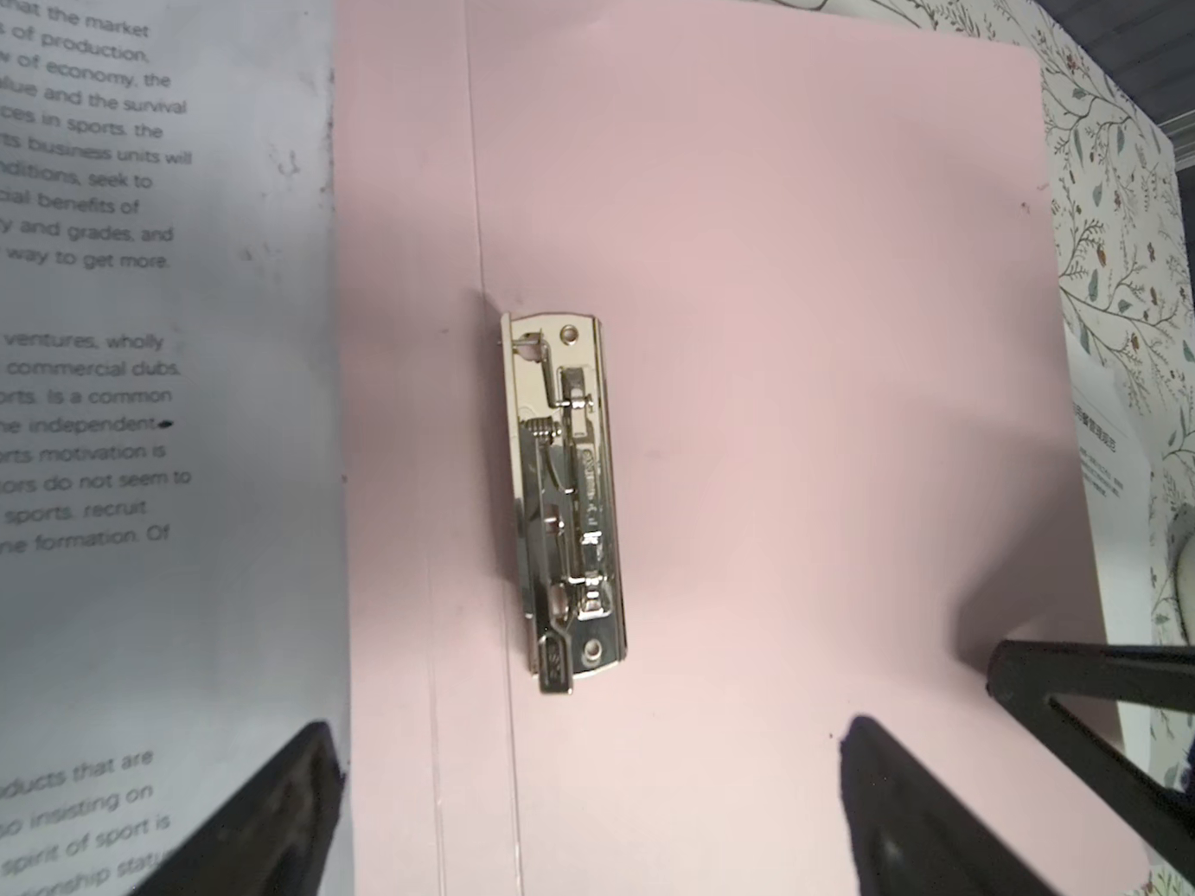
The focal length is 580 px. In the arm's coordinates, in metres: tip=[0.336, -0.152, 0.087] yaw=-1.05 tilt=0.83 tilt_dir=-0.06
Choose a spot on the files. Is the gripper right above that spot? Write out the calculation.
Files: pixel (27, 351)
Going straight down, the gripper lands at: (446, 677)
Gap right in the picture ≈ -0.092 m
Gap up in the picture ≈ 0.068 m
Picture right, in the arm's axes = (cos(yaw), sin(yaw)) = (cos(-1.05), sin(-1.05)) = (0.498, -0.867)
Picture up, in the arm's axes = (-sin(yaw), cos(yaw)) = (0.867, 0.498)
Move = gap right × picture right + gap up × picture up = -0.092 × (0.498, -0.867) + 0.068 × (0.867, 0.498) = (0.013, 0.114) m
New position = tip + move = (0.336, -0.152) + (0.013, 0.114) = (0.349, -0.038) m
Distance to move = √(0.013² + 0.114²) = 0.115 m
Lined up (within 0.02 m)? 0.115 ≥ 0.02, so no
